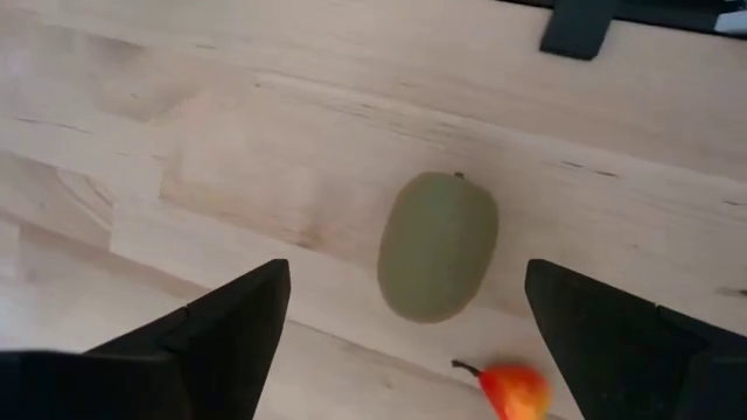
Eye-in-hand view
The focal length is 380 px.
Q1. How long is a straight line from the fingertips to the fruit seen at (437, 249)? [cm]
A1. 5.1 cm.

